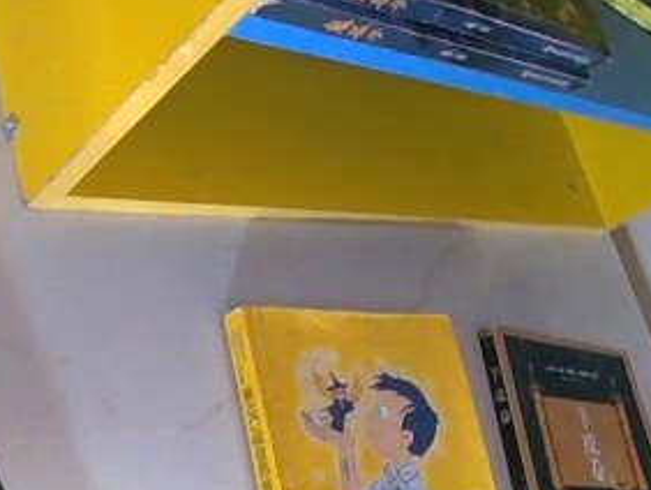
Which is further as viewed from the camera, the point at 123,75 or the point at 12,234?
the point at 12,234

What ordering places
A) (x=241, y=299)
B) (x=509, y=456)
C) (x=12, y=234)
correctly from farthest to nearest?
(x=509, y=456)
(x=241, y=299)
(x=12, y=234)

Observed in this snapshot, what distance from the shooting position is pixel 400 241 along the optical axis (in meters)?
0.564

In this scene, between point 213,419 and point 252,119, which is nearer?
point 213,419

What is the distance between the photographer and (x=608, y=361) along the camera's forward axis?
641 millimetres

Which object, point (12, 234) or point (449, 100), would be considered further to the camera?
point (449, 100)

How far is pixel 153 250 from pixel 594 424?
0.330m

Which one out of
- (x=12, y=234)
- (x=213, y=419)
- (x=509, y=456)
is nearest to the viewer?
(x=12, y=234)

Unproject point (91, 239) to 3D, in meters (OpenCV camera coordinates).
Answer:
(-0.105, -0.002, 0.404)

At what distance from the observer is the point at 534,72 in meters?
0.419

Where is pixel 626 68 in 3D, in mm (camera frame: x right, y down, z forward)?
(157, -91, 499)

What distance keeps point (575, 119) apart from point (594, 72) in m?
0.303

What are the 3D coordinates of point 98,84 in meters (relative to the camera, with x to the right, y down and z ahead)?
(-0.086, -0.060, 0.348)

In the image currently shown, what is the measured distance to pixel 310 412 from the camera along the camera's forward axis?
0.428m

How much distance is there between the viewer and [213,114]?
48.2 centimetres

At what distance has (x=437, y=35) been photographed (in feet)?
1.192

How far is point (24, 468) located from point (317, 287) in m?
0.204

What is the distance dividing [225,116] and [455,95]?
234 millimetres

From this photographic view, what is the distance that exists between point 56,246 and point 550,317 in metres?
0.379

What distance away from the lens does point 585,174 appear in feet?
2.477

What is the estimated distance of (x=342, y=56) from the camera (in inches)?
13.88

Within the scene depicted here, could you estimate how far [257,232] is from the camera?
0.480 metres

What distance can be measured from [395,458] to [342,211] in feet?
0.478
